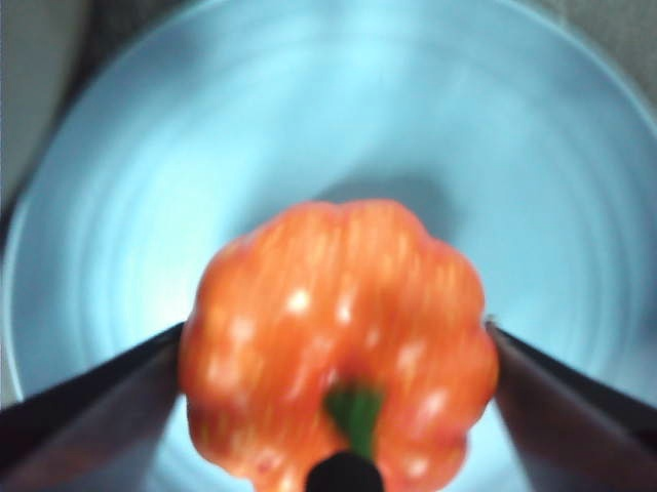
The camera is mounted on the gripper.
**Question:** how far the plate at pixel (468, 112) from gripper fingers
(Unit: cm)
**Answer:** 8.2

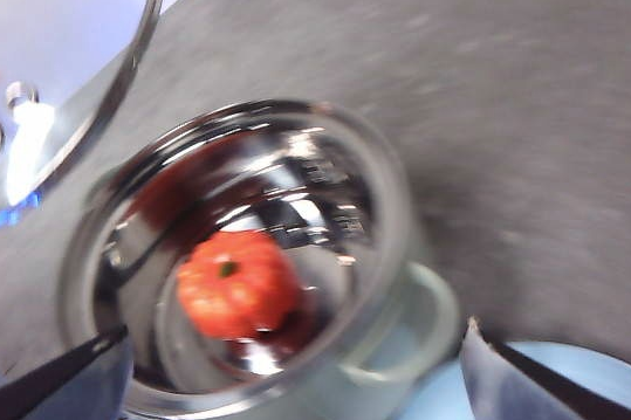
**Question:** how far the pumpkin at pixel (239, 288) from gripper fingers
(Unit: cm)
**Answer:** 21.2

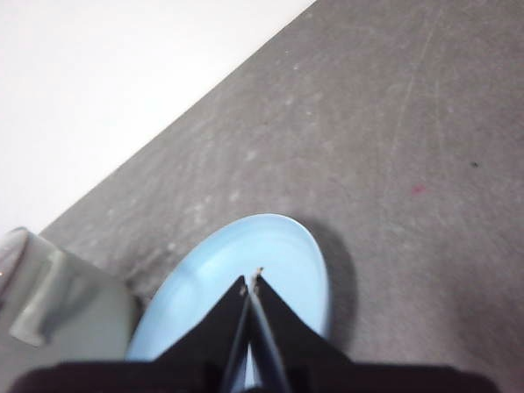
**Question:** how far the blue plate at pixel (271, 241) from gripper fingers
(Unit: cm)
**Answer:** 19.9

